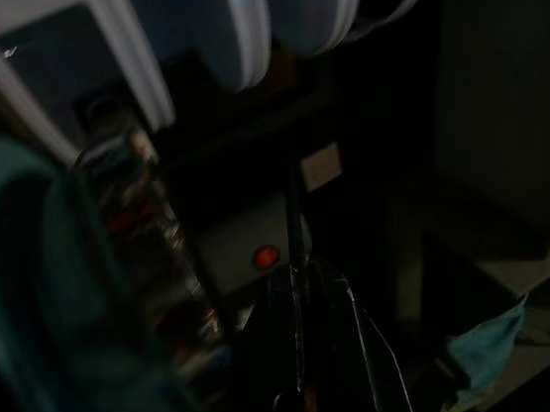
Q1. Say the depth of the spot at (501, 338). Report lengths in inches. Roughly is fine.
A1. Roughly 33in.

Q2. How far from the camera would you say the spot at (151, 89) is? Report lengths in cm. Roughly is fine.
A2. 38cm.

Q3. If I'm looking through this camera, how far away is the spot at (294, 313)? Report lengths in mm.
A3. That's 84mm.

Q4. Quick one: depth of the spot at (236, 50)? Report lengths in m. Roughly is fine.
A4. I'd estimate 0.40m.

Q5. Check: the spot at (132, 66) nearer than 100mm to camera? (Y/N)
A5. N

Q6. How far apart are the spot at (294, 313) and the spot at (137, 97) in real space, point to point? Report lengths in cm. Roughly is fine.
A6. Roughly 35cm.

